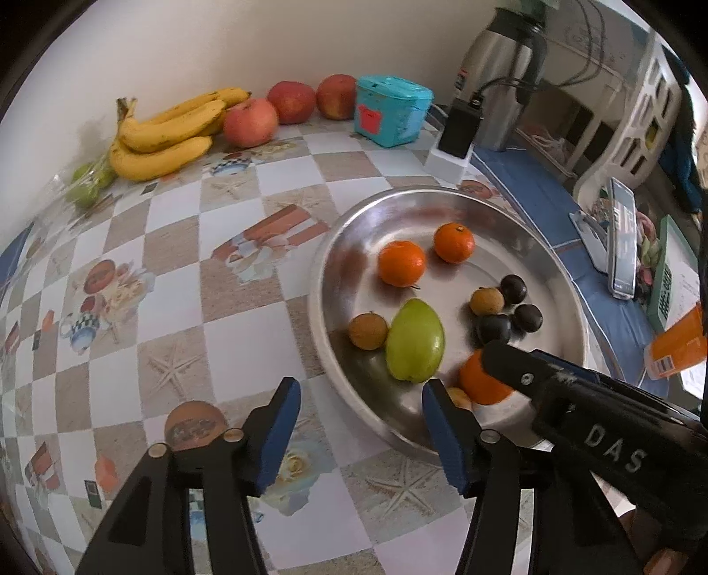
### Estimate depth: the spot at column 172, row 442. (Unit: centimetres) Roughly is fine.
14

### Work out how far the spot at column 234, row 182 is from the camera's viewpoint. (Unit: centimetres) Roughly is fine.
25

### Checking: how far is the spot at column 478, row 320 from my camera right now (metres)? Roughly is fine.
0.20

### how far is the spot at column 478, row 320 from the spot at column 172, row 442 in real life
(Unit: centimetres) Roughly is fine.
24

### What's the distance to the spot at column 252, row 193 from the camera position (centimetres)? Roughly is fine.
24

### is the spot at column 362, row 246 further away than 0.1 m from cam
Yep

